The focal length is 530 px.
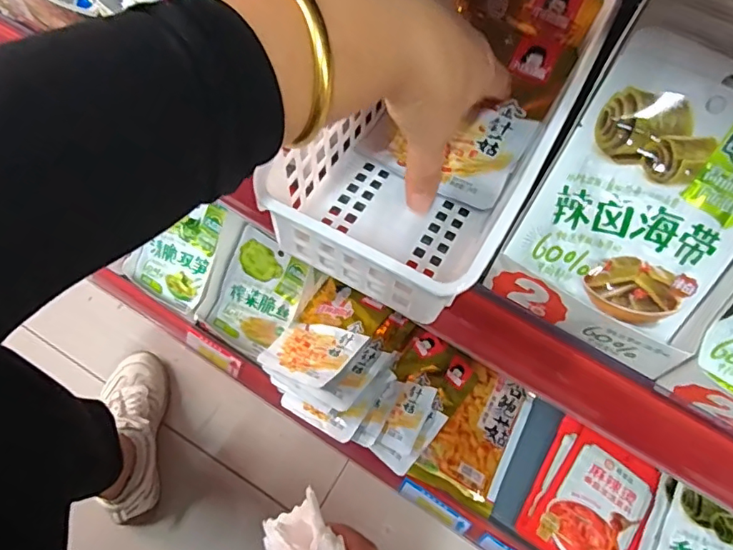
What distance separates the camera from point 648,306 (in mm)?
313

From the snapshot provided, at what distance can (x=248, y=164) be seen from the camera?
0.231 meters

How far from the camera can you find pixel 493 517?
0.621m

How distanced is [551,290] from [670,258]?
7.4 centimetres

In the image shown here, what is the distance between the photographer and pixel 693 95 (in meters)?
0.285

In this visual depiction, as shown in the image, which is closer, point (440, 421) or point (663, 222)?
point (663, 222)

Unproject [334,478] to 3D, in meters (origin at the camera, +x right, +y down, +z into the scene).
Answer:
(-0.048, 0.305, 0.802)

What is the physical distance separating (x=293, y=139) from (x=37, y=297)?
0.118 metres

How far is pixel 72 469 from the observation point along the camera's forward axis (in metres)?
0.513

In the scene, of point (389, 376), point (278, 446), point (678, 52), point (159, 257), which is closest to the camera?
point (678, 52)

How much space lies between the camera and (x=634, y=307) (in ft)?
1.034

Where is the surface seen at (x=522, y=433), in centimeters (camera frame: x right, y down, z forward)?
(19.4, 19.8, 66.6)

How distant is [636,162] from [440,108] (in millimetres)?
119

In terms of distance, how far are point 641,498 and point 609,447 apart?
0.212ft

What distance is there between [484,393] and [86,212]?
567 millimetres

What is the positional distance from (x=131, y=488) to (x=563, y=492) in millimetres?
543

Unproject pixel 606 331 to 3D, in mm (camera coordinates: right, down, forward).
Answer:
(132, 31, 294)

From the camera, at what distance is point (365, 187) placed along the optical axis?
34.6cm

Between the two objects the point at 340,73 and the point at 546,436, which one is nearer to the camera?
the point at 340,73

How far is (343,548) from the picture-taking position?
305mm

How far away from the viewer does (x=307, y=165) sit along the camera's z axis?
30.9cm

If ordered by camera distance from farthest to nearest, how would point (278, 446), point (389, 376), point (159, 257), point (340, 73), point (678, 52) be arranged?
1. point (278, 446)
2. point (159, 257)
3. point (389, 376)
4. point (678, 52)
5. point (340, 73)

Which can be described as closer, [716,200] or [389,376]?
[716,200]
